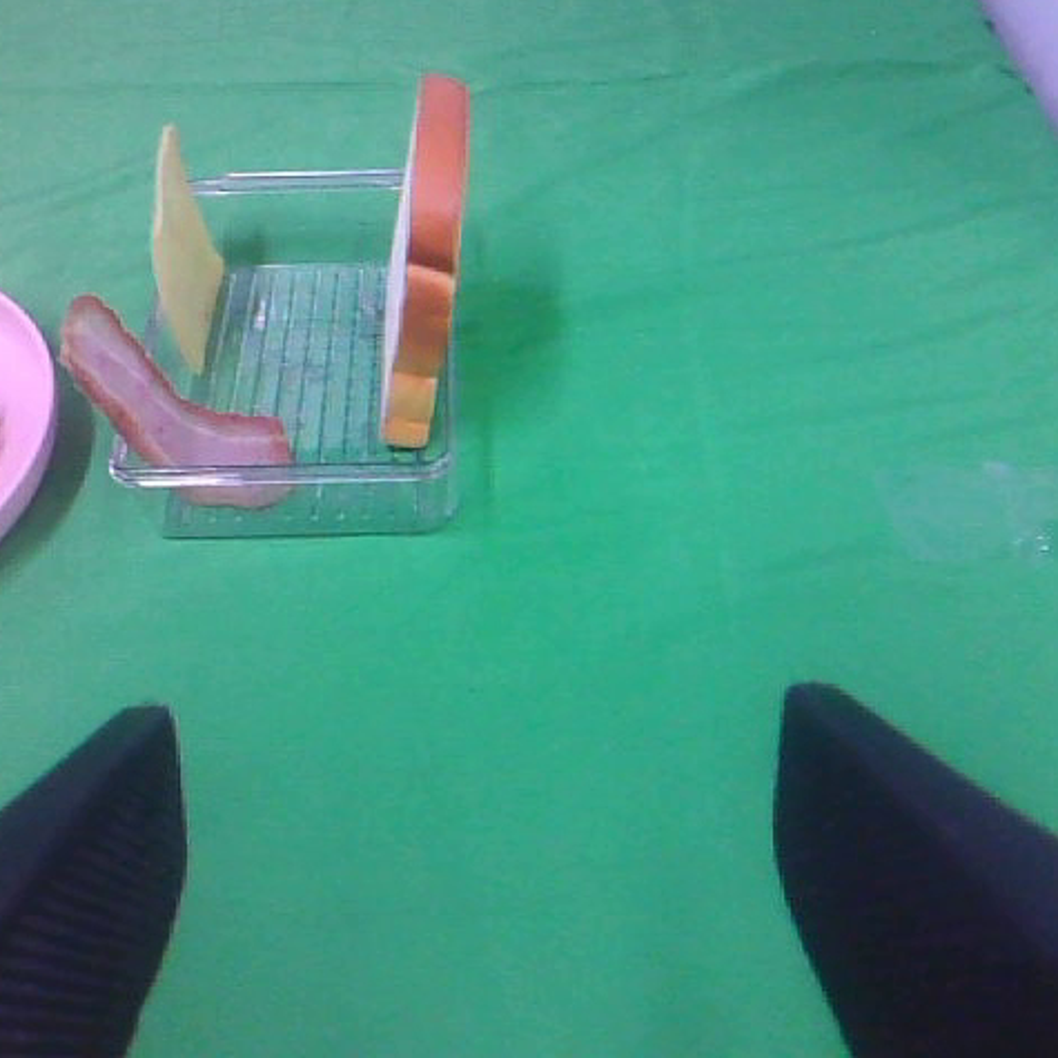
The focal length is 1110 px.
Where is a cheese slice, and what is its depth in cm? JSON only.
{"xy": [185, 257], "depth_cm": 51.9}
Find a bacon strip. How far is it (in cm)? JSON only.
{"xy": [170, 433], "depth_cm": 45.1}
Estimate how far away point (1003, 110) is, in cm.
63.4
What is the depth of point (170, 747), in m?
0.12
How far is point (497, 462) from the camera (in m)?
0.48
